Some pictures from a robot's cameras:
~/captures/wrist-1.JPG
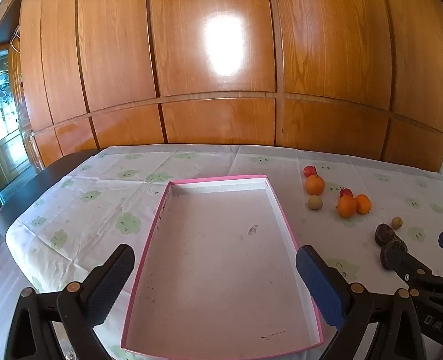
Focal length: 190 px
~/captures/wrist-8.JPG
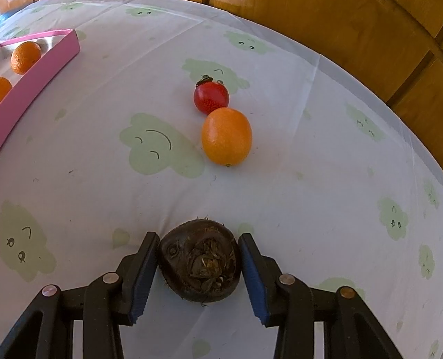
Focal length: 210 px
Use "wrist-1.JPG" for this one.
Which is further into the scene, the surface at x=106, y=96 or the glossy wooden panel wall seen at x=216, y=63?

the surface at x=106, y=96

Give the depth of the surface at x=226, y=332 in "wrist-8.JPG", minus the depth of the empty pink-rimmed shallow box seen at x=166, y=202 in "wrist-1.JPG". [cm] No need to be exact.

-23 centimeters

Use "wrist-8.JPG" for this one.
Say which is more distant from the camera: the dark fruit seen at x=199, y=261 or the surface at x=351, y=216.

the surface at x=351, y=216

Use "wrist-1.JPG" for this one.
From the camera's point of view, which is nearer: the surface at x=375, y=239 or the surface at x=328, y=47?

the surface at x=375, y=239

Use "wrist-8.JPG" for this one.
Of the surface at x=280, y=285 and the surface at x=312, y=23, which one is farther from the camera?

the surface at x=312, y=23

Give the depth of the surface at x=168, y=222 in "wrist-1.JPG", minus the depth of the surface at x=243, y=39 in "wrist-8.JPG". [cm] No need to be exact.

7 centimeters

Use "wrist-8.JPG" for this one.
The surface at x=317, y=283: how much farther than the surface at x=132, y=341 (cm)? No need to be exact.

4 centimeters

